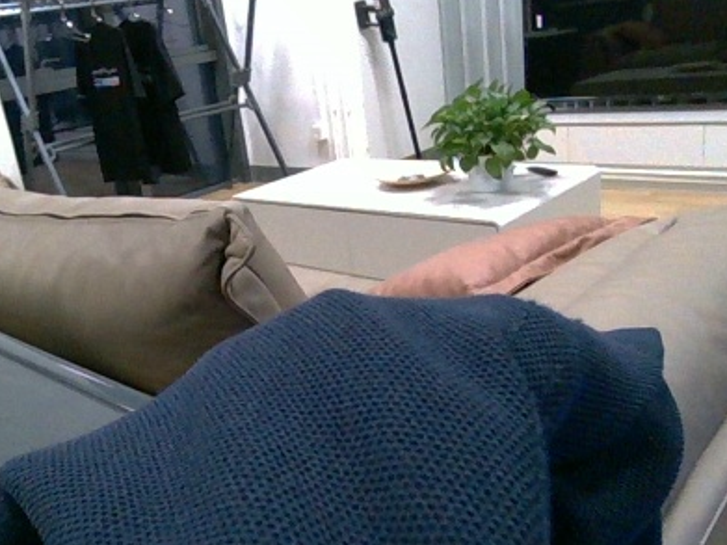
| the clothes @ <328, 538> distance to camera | 2.4in |
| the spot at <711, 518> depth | 23.8in |
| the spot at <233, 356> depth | 3.2in |
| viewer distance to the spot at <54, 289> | 29.0in |
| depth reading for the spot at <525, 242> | 46.2in |
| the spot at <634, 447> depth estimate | 4.1in |
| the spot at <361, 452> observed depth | 2.6in |
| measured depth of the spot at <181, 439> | 2.8in |
